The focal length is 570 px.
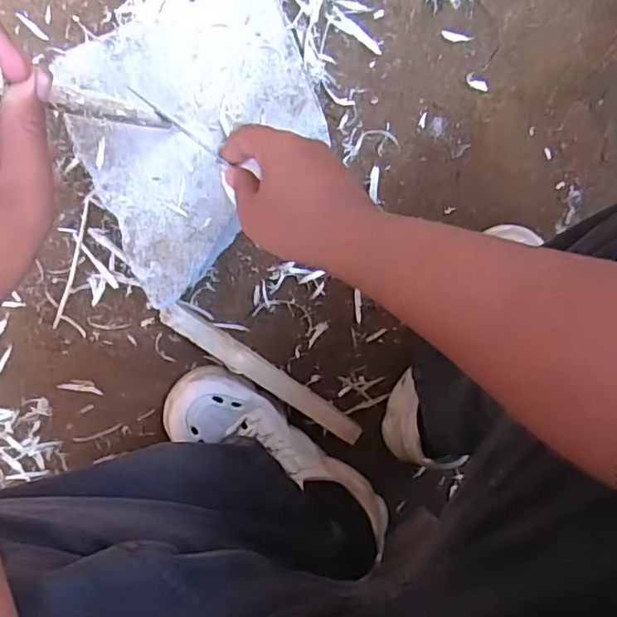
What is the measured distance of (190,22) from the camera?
0.47 m

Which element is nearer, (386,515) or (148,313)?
(148,313)

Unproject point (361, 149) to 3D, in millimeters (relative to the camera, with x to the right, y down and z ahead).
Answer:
(54, -163, 582)

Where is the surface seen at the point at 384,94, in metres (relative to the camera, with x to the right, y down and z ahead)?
(0.077, -0.219, 0.579)

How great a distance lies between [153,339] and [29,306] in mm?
127

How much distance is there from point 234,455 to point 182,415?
77 mm

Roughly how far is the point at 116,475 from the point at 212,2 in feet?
1.28

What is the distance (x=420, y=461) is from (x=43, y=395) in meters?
0.39

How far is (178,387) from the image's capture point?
22.83 inches

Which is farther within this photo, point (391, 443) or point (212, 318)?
point (391, 443)

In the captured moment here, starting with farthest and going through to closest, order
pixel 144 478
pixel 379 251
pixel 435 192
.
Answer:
1. pixel 435 192
2. pixel 144 478
3. pixel 379 251

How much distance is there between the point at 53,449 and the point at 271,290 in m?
0.28

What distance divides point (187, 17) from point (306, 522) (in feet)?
1.46

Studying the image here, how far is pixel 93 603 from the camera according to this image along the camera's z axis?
298mm

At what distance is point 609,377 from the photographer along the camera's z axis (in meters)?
0.21

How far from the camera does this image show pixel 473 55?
2.058 feet

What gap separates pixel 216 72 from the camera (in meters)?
0.47

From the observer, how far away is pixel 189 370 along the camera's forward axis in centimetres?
60.3

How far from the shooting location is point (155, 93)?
0.47 m

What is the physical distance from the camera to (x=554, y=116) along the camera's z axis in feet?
2.20

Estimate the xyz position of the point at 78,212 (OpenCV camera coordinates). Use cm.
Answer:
(-22.8, -9.5, 56.2)

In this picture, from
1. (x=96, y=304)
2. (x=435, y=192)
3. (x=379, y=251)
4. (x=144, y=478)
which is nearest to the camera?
(x=379, y=251)

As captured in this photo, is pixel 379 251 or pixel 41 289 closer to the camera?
pixel 379 251
